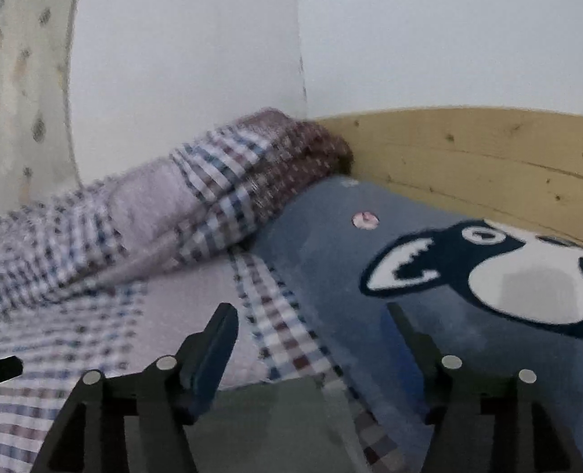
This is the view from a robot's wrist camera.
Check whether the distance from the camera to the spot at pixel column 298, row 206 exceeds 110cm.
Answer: No.
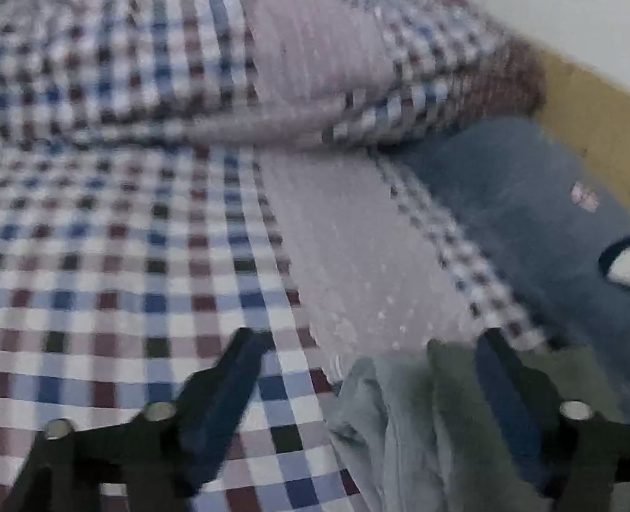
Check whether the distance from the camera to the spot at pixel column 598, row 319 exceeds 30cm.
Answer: Yes.
